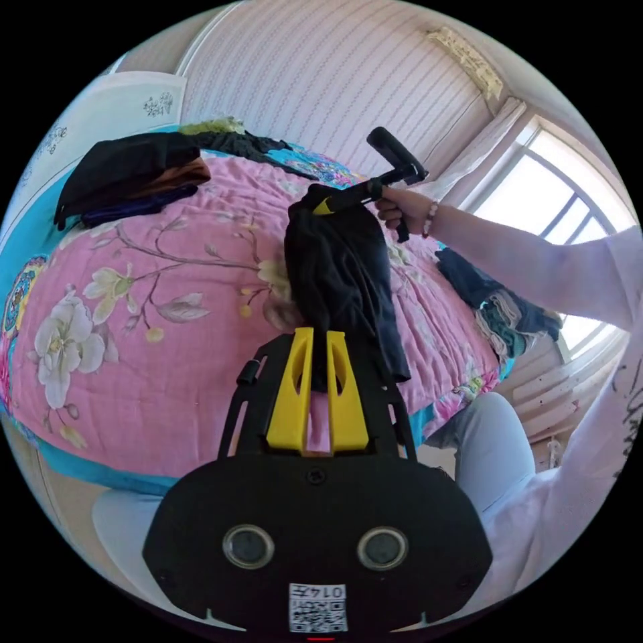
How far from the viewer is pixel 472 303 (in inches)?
28.34

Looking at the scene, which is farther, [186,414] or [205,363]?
[205,363]

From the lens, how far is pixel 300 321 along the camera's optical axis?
0.862 ft

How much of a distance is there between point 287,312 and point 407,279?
0.42 meters

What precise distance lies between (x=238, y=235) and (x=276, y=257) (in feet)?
0.27

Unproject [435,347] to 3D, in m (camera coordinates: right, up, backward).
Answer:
(0.268, -0.046, -0.402)

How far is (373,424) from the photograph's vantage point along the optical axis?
66 mm

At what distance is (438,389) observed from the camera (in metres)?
0.34

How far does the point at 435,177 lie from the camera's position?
1.72 m

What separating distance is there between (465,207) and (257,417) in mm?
2959

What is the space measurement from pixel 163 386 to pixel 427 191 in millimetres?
2794

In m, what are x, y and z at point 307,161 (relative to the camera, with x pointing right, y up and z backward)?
(-0.108, 1.116, -0.973)

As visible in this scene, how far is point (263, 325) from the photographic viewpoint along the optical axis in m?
0.23

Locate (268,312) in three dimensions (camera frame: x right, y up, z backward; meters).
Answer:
(-0.073, 0.021, -0.245)

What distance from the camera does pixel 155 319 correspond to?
168 mm

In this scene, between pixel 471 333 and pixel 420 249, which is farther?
pixel 420 249

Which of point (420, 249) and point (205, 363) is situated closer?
point (205, 363)

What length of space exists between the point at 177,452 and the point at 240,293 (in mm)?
207

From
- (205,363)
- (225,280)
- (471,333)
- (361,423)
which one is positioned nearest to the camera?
(361,423)

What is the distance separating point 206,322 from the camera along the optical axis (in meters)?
0.20

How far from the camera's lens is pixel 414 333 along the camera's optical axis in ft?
1.28

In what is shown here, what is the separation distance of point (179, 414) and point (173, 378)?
0.122 ft

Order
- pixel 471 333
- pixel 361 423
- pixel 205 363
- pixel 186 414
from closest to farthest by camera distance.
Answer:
pixel 361 423 → pixel 186 414 → pixel 205 363 → pixel 471 333
